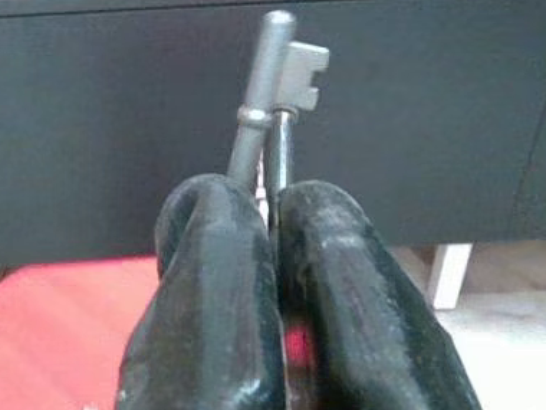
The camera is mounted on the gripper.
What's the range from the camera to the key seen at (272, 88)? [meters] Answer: 0.108 meters
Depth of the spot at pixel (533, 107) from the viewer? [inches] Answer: 23.3 inches
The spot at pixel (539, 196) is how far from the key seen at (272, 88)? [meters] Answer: 0.630 meters
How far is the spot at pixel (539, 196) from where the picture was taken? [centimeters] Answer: 66.3 centimeters
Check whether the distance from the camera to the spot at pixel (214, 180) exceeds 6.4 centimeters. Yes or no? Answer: yes
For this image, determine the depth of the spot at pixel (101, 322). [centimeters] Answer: 34.3 centimeters
